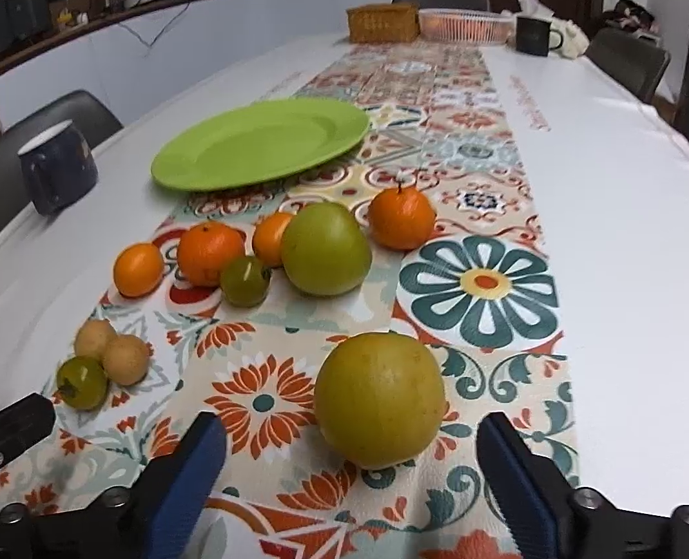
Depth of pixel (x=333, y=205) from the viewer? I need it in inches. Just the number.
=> 8.0
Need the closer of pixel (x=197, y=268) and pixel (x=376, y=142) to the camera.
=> pixel (x=197, y=268)
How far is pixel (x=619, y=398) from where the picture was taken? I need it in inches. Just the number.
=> 5.9
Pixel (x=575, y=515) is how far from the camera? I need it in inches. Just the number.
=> 2.5
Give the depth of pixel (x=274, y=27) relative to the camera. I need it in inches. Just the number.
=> 71.2
